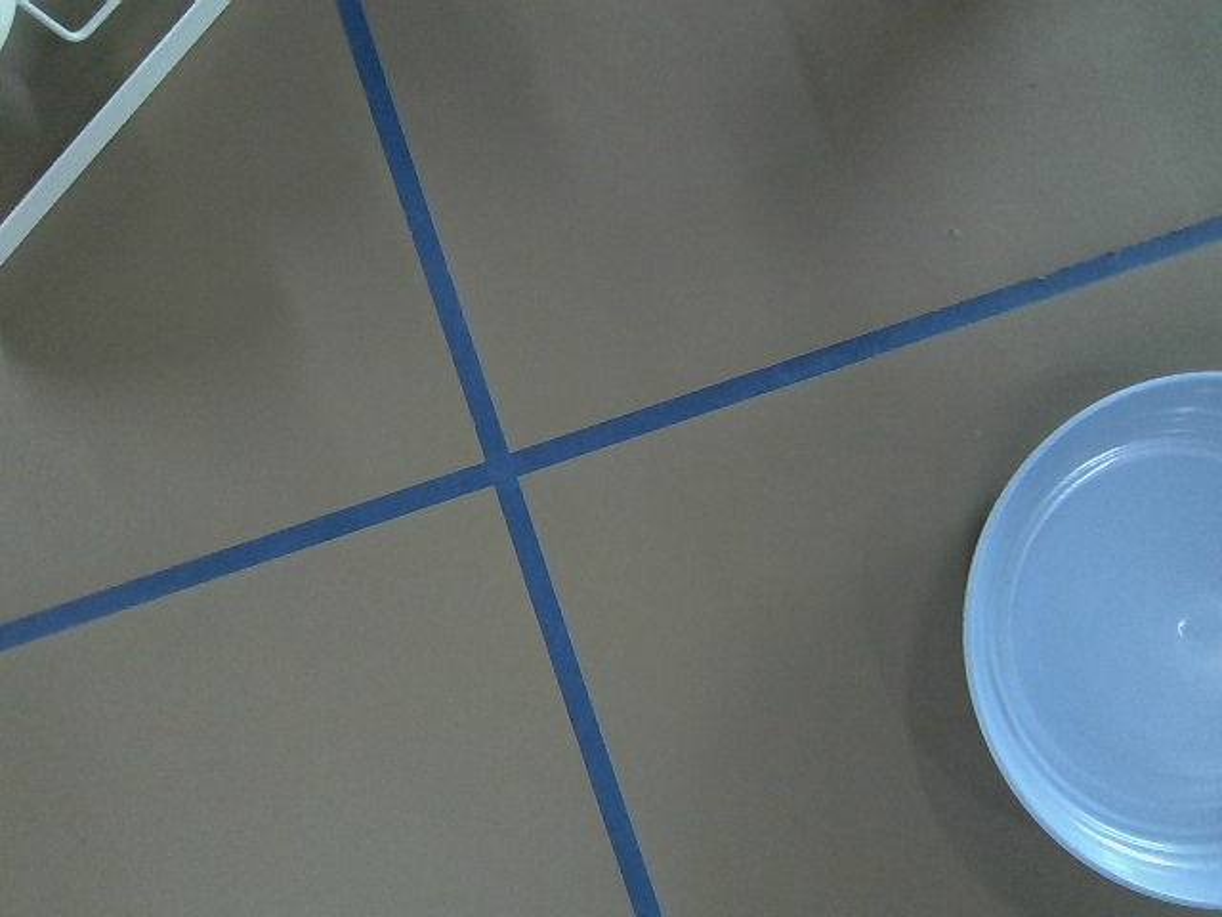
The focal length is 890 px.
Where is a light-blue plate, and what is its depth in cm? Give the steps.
Pixel: (1093, 616)
Opposite edges: (1093, 405), (1093, 866)
Size in the image = 866 - 405 = 461 px
Real size: about 18.3 cm
Distance from the camera = focal length * real size / size in the image = 890 * 18.3 / 461 = 35.3 cm
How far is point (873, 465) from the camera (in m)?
0.364
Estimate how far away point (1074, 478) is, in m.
0.359
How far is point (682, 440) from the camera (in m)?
0.363
